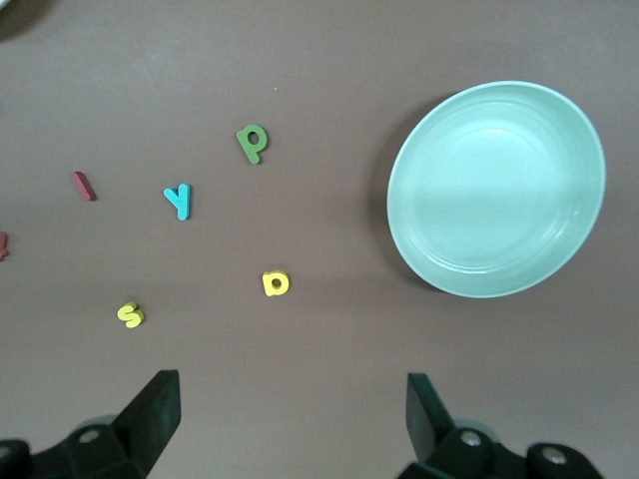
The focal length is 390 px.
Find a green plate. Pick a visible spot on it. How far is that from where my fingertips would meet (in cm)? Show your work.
Where the fingertips would meet: pixel (296, 381), depth ≈ 16.4 cm
Green plate: pixel (496, 189), depth ≈ 36.7 cm
Forward = object depth − fingertip depth = 36.7 − 16.4 = 20.3 cm
Right of the fingertips ≈ 17.7 cm
Down from the fingertips ≈ -10.9 cm
Straight-line distance = √(forward² + right² + down²) = √(20.3² + 17.7² + (-10.9)²) = 29.1 cm
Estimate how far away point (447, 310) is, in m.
0.409
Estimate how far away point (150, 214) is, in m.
0.374
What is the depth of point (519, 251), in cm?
38.3
